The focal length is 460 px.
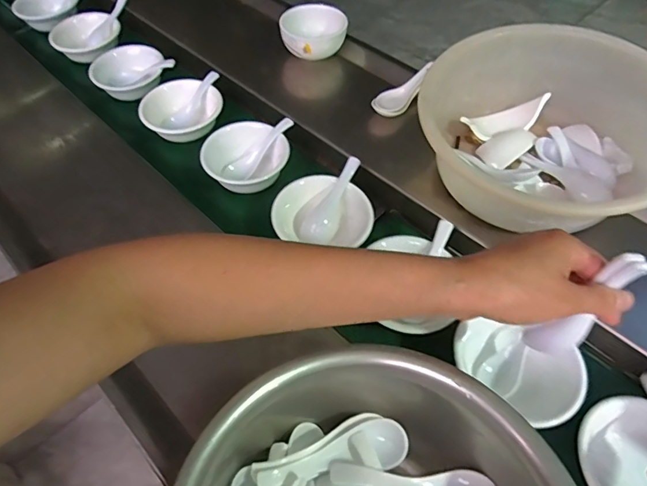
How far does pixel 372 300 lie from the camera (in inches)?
11.20

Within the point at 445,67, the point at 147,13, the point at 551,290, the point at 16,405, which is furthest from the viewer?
the point at 147,13

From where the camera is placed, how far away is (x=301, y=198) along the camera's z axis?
1.833 feet

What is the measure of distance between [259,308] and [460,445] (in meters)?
0.211

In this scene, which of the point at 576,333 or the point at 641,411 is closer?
the point at 576,333

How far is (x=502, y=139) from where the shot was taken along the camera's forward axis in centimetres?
57.1

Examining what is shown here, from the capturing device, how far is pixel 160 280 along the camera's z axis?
0.265 metres

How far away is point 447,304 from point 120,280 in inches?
7.72

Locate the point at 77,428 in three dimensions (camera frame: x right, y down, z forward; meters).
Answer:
(-0.676, 0.509, 1.219)

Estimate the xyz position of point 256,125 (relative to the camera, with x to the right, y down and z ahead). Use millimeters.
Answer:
(-93, -160, 620)

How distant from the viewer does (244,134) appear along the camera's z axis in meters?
0.617

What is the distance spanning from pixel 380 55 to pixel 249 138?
27.7 centimetres

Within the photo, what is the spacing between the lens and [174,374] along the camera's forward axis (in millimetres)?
451

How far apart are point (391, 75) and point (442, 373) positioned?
0.556m

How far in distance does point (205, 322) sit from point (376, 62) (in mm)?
593

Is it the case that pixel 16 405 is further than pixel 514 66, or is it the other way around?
pixel 514 66

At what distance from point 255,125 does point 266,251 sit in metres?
0.378

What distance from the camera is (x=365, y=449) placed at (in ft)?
1.151

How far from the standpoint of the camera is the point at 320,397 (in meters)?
0.369

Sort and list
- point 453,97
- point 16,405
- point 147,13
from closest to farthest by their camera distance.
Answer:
point 16,405
point 453,97
point 147,13

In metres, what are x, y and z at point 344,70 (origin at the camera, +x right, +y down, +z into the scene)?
(0.032, -0.278, 0.738)

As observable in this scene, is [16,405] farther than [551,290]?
No

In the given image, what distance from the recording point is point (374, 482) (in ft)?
1.107
